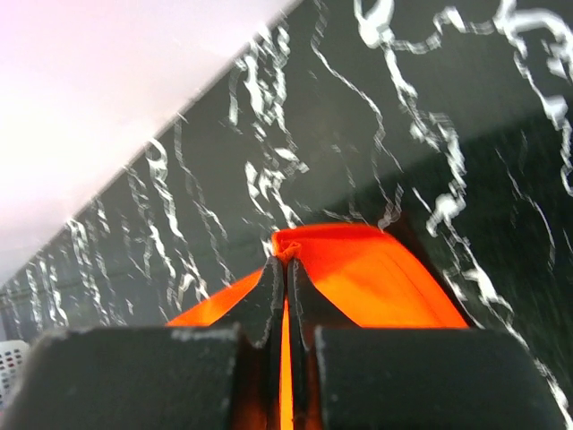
the depth at the surface at column 183, row 382? Report lengths in mm.
Answer:
31
Could you tell me how far apart the surface at column 35, row 342 and the surface at column 225, row 77 really are? Report lengths in mm.
Answer:
641
checking depth order, the surface at column 517, row 399 or the surface at column 533, row 176 nearer the camera?
Answer:
surface at column 517, row 399
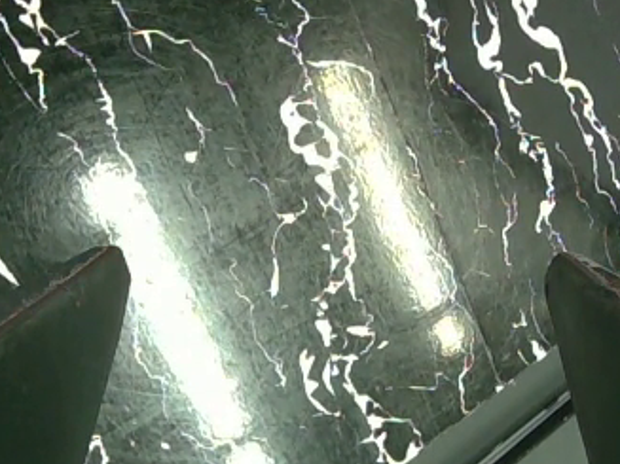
the depth at the surface at column 93, row 199? Report lengths in mm.
Answer:
331
Could you tell me how far apart the surface at column 93, row 199 and the surface at column 224, row 447 really are? Report lengths in mm.
Answer:
132
checking depth order, the surface at column 215, row 427 or the surface at column 16, row 349 nearer the camera?
Answer:
surface at column 16, row 349
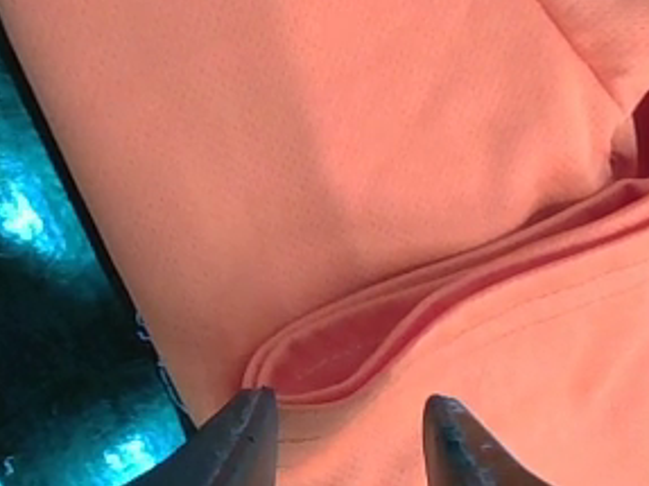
the depth at the surface at column 179, row 159? Report lengths in mm.
Answer:
152
Could you tell me how far apart the surface at column 256, row 387 and the surface at column 209, row 41 really are? Report lengths in mm.
Answer:
61
